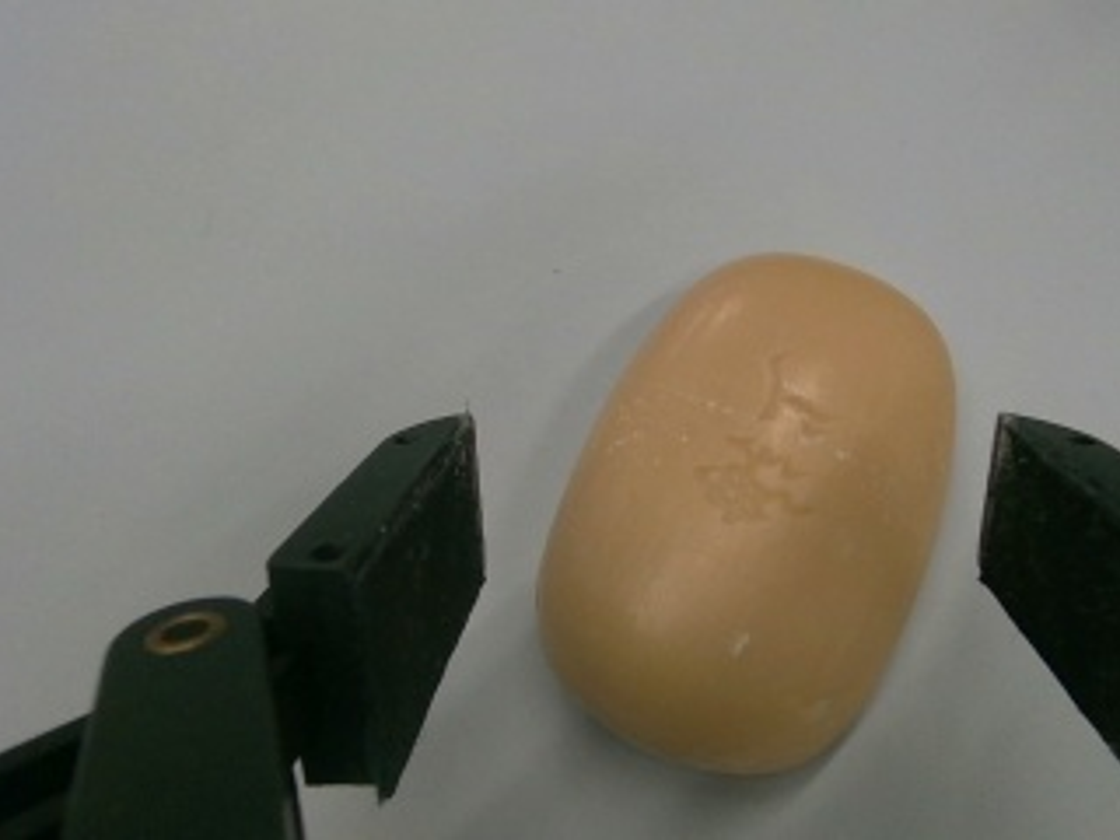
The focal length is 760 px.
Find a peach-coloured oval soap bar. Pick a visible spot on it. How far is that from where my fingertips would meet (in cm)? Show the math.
Where the fingertips would meet: pixel (716, 470), depth ≈ 11.4 cm
Peach-coloured oval soap bar: pixel (736, 561), depth ≈ 11.1 cm
Ahead = object depth - fingertip depth = 11.1 - 11.4 = -0.3 cm
Right of the fingertips ≈ 0.3 cm
Down from the fingertips ≈ 1.3 cm
Straight-line distance = √(ahead² + right² + down²) = √((-0.3)² + 0.3² + 1.3²) = 1.4 cm
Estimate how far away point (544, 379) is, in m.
0.153
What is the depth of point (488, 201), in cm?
17.5
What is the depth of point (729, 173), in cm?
17.9
